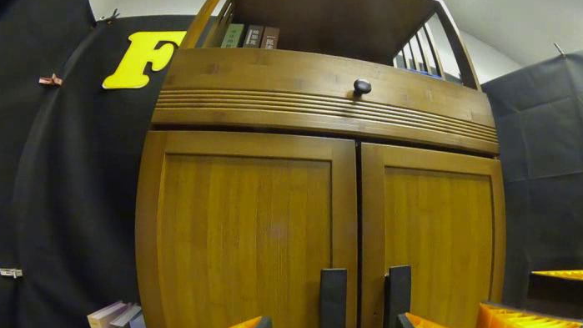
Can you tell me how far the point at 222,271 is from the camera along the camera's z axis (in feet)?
0.948

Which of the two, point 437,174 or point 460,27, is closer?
point 437,174

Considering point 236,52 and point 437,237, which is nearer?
point 437,237

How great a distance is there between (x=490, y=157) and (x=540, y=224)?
2.621ft

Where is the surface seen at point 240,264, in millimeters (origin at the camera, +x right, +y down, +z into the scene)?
(-64, 133, 294)

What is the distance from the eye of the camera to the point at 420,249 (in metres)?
0.318

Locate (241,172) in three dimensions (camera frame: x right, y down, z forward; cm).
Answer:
(-6.2, 1.1, 32.3)

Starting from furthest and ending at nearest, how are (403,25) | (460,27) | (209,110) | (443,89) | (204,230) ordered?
(460,27) → (403,25) → (443,89) → (209,110) → (204,230)

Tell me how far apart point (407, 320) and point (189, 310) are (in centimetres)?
26.9

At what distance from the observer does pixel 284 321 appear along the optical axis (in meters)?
0.277

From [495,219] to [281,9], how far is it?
786 mm

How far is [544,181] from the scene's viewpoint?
0.747 meters

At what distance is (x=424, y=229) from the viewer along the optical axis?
32.7 cm

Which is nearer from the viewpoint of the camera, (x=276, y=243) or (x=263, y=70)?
(x=276, y=243)

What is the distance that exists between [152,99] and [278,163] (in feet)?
2.135

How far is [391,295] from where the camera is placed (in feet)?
0.884

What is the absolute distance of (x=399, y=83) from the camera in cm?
38.5

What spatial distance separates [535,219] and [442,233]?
0.904m

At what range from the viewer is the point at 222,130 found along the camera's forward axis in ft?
1.125

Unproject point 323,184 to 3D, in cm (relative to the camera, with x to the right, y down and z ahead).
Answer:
(3.9, 2.9, 32.8)

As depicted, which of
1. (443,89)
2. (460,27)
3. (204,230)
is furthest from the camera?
(460,27)

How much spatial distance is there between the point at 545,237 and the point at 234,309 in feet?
3.830

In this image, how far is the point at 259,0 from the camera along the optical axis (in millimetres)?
623
